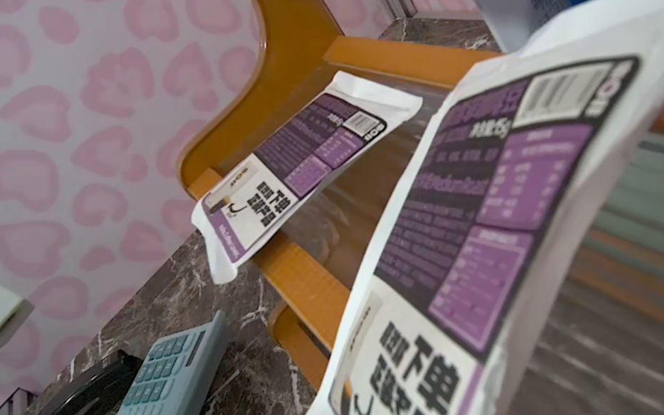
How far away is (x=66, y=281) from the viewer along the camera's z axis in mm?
680

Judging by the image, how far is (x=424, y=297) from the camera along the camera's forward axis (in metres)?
0.097

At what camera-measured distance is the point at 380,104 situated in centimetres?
25.0

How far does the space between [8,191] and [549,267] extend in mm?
685

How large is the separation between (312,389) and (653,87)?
1.164 feet

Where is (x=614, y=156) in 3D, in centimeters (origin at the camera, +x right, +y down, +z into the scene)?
(4.4, -0.7, 6.7)

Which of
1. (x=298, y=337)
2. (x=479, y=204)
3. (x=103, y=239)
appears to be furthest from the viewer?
(x=103, y=239)

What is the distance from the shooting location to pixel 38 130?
62.4 centimetres

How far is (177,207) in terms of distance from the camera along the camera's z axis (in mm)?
715

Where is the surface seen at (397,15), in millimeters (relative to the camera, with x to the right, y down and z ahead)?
(111, -283, 759)

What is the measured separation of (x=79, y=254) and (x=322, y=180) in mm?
550

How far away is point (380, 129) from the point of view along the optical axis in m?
0.232

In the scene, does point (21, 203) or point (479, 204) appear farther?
point (21, 203)

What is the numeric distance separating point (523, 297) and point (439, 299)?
22 millimetres

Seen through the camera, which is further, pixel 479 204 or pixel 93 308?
pixel 93 308

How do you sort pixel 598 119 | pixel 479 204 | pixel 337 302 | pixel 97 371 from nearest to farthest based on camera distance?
pixel 598 119 < pixel 479 204 < pixel 337 302 < pixel 97 371

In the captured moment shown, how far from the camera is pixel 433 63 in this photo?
0.248 meters

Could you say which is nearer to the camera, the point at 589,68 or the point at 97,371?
the point at 589,68

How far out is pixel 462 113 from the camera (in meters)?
0.117

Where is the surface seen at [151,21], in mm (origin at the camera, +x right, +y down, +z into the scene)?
(-211, -211, 642)

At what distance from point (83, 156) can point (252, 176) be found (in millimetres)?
452

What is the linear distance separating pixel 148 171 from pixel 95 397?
276mm

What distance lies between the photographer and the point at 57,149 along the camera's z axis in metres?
0.638
